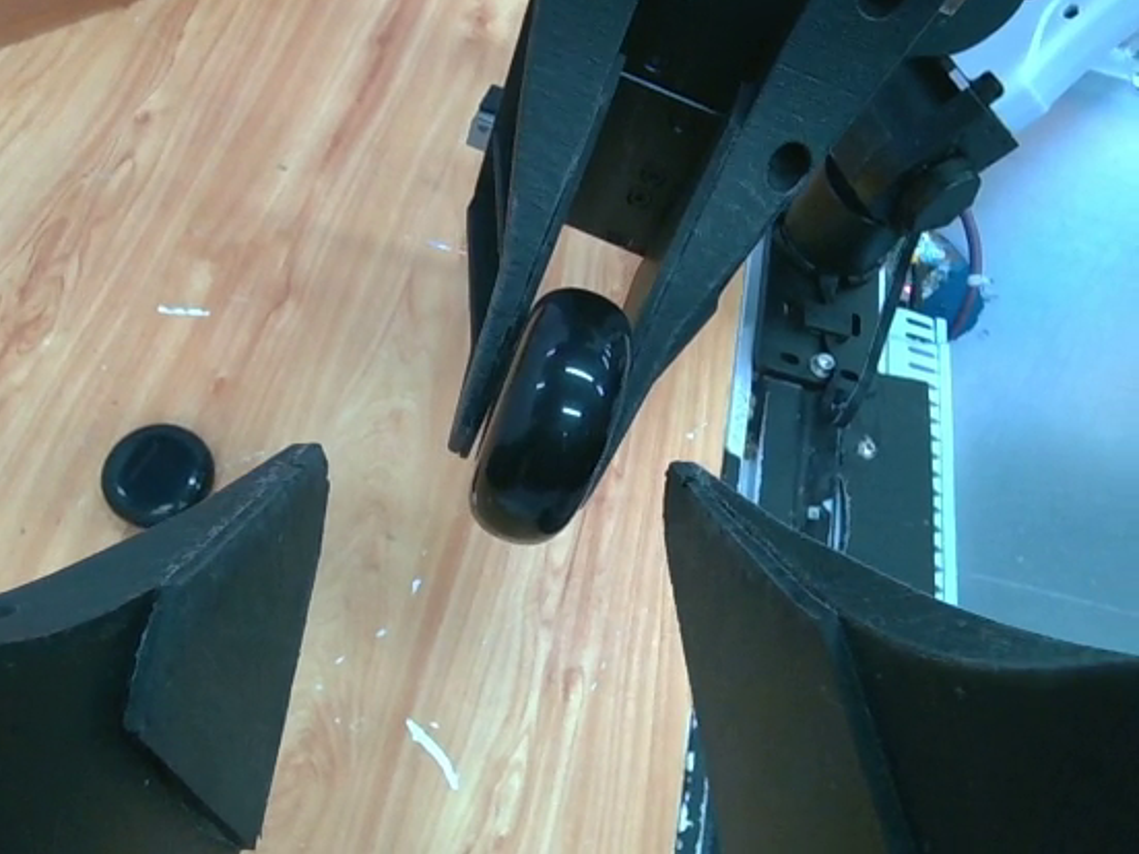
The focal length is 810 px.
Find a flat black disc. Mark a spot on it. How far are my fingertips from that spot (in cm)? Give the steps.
Where the fingertips would meet: at (487, 468), depth: about 14.9 cm
Flat black disc: at (159, 473), depth: about 36.1 cm
Ahead = object depth - fingertip depth = 36.1 - 14.9 = 21.2 cm
Right of the fingertips: about -14.8 cm
Down from the fingertips: about 2.9 cm
Total distance = sqrt(ahead^2 + right^2 + down^2) = sqrt(21.2^2 + (-14.8)^2 + 2.9^2) = 26.0 cm
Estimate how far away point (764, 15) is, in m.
0.16
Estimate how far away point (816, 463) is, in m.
0.43
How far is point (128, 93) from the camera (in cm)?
47.8
